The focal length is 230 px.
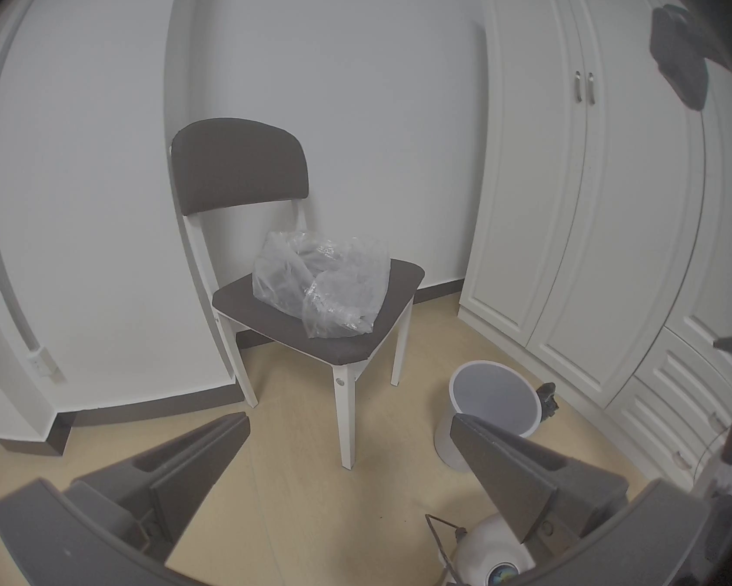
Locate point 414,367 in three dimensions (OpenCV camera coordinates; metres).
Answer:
(0.193, 0.288, 0.840)

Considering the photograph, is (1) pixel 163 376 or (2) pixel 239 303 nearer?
(2) pixel 239 303

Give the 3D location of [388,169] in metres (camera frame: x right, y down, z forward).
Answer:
(0.098, -0.500, 0.851)

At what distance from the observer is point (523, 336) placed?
2.681 ft

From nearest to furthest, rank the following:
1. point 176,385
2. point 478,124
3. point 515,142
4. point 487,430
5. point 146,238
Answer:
1. point 487,430
2. point 146,238
3. point 176,385
4. point 515,142
5. point 478,124

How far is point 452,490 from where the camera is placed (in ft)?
1.438

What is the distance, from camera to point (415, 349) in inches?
36.90

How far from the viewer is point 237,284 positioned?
0.465 meters

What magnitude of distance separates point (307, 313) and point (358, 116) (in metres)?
0.800

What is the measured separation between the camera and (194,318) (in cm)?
48.1

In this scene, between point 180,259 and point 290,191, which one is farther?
point 290,191

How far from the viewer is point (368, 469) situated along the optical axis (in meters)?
0.494

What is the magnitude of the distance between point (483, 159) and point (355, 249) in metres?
1.061

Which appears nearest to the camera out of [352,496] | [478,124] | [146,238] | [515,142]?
[146,238]

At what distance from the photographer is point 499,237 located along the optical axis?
845mm

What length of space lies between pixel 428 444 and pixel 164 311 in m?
0.809

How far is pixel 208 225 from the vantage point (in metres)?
0.622

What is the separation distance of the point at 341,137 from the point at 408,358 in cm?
88.1

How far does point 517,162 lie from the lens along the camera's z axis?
0.683 meters

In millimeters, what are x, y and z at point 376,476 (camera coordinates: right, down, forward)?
(35, 476, 479)

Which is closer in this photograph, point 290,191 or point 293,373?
point 290,191

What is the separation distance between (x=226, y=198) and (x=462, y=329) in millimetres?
1090

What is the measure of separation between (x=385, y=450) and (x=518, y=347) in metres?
0.703
